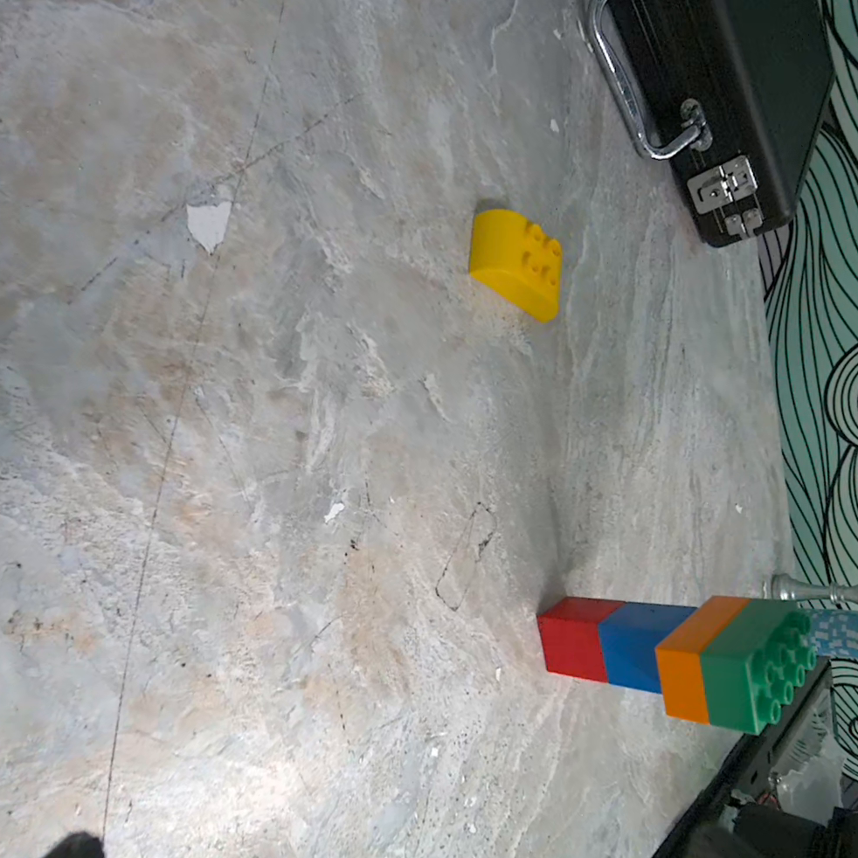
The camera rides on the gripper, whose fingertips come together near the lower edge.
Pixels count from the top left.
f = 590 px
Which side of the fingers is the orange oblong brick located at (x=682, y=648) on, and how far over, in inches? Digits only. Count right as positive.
+5.0
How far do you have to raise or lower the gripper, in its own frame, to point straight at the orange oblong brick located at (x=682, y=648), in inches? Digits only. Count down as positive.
+3.1
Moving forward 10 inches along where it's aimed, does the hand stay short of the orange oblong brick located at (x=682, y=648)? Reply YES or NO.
NO
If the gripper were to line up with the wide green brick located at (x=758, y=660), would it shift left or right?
right
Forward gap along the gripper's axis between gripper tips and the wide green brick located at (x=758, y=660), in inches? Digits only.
5.1
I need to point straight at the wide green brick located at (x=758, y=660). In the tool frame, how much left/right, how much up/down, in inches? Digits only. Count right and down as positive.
(+5.9, +2.8)
